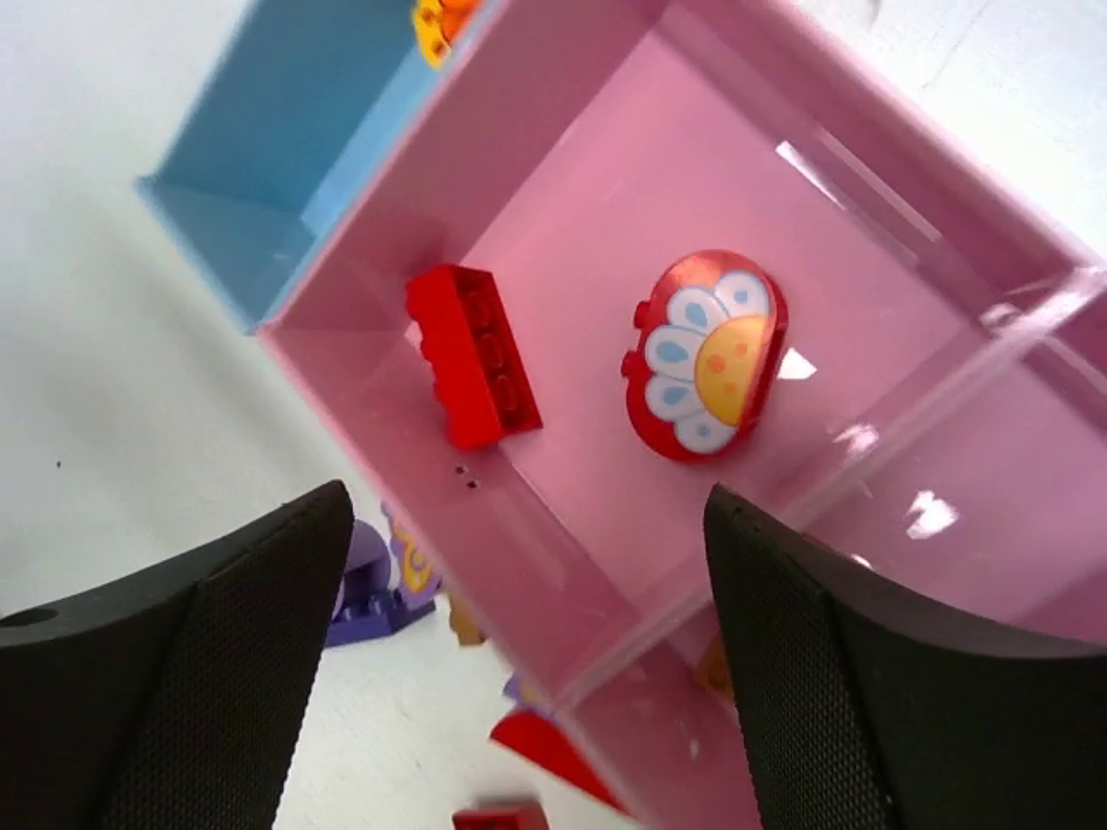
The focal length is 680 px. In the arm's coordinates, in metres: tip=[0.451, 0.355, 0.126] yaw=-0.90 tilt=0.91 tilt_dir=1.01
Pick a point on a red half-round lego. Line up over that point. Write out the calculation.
Red half-round lego: at (713, 320)
Where the gripper would land: (649, 460)
Error right in the image ≈ 0.028 m
Error up in the image ≈ 0.045 m
Image right, in the arm's axes = (cos(yaw), sin(yaw)) = (cos(-0.90), sin(-0.90)) = (0.622, -0.783)
Image up, in the arm's axes = (-sin(yaw), cos(yaw)) = (0.783, 0.622)
Move = error right · image right + error up · image up = 0.028 · (0.622, -0.783) + 0.045 · (0.783, 0.622) = (0.053, 0.006) m
Target = tip + move = (0.451, 0.355) + (0.053, 0.006) = (0.504, 0.361) m
Distance to move = √(0.053² + 0.006²) = 0.053 m
Lined up already (within 0.02 m)? 0.053 ≥ 0.02, so no
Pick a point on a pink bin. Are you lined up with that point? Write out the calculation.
Pink bin: at (606, 139)
Where the gripper would land: (649, 460)
Error right in the image ≈ -0.015 m
Error up in the image ≈ 0.114 m
Image right, in the arm's axes = (cos(yaw), sin(yaw)) = (cos(-0.90), sin(-0.90)) = (0.622, -0.783)
Image up, in the arm's axes = (-sin(yaw), cos(yaw)) = (0.783, 0.622)
Move = error right · image right + error up · image up = -0.015 · (0.622, -0.783) + 0.114 · (0.783, 0.622) = (0.080, 0.083) m
Target = tip + move = (0.451, 0.355) + (0.080, 0.083) = (0.531, 0.438) m
Distance to move = √(0.080² + 0.083²) = 0.115 m
Lined up (within 0.02 m)? 0.115 ≥ 0.02, so no
